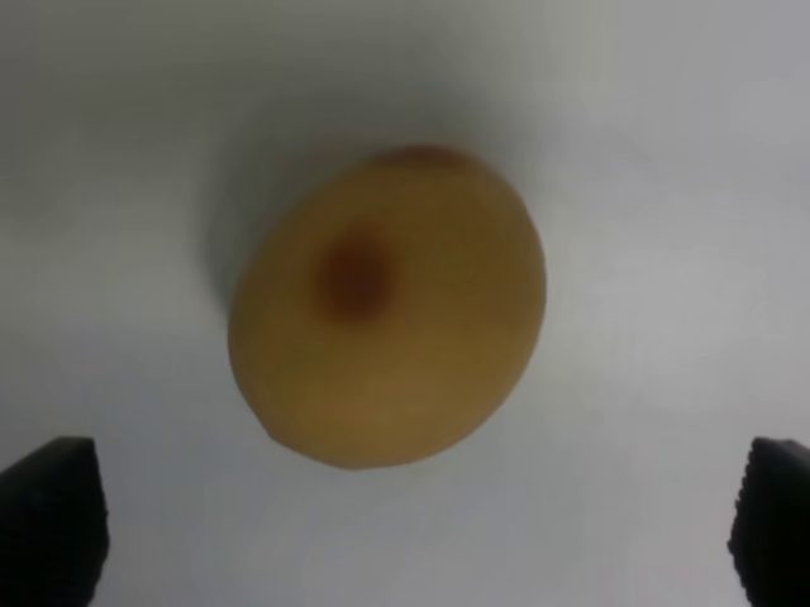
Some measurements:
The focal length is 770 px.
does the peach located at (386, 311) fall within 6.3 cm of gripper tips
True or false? true
